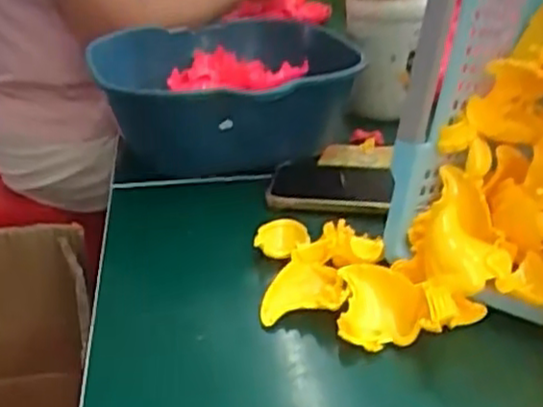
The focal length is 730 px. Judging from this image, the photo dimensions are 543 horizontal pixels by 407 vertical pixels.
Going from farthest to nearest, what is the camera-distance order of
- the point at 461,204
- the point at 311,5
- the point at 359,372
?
1. the point at 311,5
2. the point at 461,204
3. the point at 359,372

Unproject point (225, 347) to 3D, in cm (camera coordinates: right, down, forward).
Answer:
(-2.8, 8.7, 43.6)

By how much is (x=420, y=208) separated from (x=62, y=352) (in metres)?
0.395

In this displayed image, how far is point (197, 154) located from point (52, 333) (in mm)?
227

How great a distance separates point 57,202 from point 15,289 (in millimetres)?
530

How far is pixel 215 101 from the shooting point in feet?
1.841

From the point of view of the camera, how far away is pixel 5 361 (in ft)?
2.310

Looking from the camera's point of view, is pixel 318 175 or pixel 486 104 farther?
pixel 318 175

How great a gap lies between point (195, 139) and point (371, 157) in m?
0.170

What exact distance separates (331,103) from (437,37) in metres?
0.187

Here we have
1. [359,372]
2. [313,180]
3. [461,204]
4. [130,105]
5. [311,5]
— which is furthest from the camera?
[311,5]

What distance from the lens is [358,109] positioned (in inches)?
28.70

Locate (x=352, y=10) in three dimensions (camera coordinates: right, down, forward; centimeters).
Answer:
(7.5, -18.2, 68.9)

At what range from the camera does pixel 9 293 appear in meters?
0.655

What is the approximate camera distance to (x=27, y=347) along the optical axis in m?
0.695

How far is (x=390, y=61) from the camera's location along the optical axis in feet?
2.396

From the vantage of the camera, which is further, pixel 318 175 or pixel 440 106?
pixel 318 175

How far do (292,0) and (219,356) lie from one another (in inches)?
30.70

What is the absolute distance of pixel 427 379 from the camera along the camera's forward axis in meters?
0.433

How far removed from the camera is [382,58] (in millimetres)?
718

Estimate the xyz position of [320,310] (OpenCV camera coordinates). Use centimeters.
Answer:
(3.1, 6.8, 46.4)

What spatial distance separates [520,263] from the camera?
467 mm

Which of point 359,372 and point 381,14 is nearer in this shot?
point 359,372
